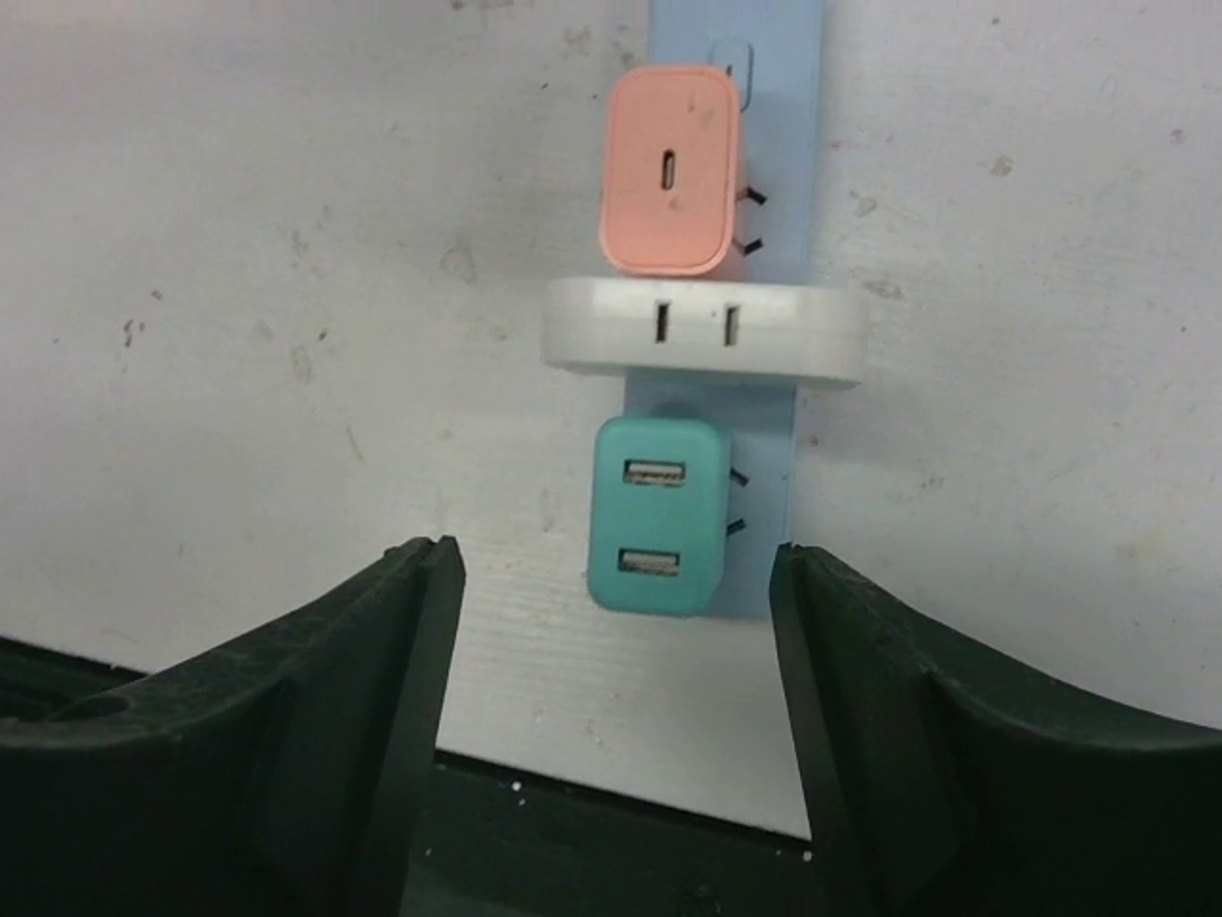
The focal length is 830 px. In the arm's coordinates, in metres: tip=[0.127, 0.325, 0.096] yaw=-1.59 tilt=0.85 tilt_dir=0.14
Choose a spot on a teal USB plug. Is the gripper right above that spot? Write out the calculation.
Teal USB plug: pixel (657, 512)
Where the gripper would land: (630, 544)
Offset right in the image ≈ 0.005 m
Offset up in the image ≈ 0.007 m
Image right, in the arm's axes = (cos(yaw), sin(yaw)) = (cos(-1.59), sin(-1.59)) = (-0.019, -1.000)
Image up, in the arm's axes = (-sin(yaw), cos(yaw)) = (1.000, -0.019)
Move = offset right * image right + offset up * image up = 0.005 * (-0.019, -1.000) + 0.007 * (1.000, -0.019) = (0.007, -0.005) m
Target = tip + move = (0.127, 0.325) + (0.007, -0.005) = (0.134, 0.320) m
Length of the move = sqrt(0.007^2 + (-0.005)^2) = 0.009 m
Lined up (within 0.02 m)? 0.009 < 0.02, so yes
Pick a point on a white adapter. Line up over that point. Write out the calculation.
White adapter: pixel (707, 329)
Where the gripper would land: (630, 544)
Offset right in the image ≈ 0.016 m
Offset up in the image ≈ 0.041 m
Image right, in the arm's axes = (cos(yaw), sin(yaw)) = (cos(-1.59), sin(-1.59)) = (-0.019, -1.000)
Image up, in the arm's axes = (-sin(yaw), cos(yaw)) = (1.000, -0.019)
Move = offset right * image right + offset up * image up = 0.016 * (-0.019, -1.000) + 0.041 * (1.000, -0.019) = (0.041, -0.017) m
Target = tip + move = (0.127, 0.325) + (0.041, -0.017) = (0.168, 0.308) m
Length of the move = sqrt(0.041^2 + (-0.017)^2) = 0.044 m
Lined up before the move (within 0.02 m)? 0.044 >= 0.02, so no
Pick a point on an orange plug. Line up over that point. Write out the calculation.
Orange plug: pixel (671, 170)
Where the gripper would land: (630, 544)
Offset right in the image ≈ 0.008 m
Offset up in the image ≈ 0.076 m
Image right, in the arm's axes = (cos(yaw), sin(yaw)) = (cos(-1.59), sin(-1.59)) = (-0.019, -1.000)
Image up, in the arm's axes = (-sin(yaw), cos(yaw)) = (1.000, -0.019)
Move = offset right * image right + offset up * image up = 0.008 * (-0.019, -1.000) + 0.076 * (1.000, -0.019) = (0.076, -0.009) m
Target = tip + move = (0.127, 0.325) + (0.076, -0.009) = (0.203, 0.316) m
Length of the move = sqrt(0.076^2 + (-0.009)^2) = 0.077 m
Lined up before the move (within 0.02 m)? 0.077 >= 0.02, so no
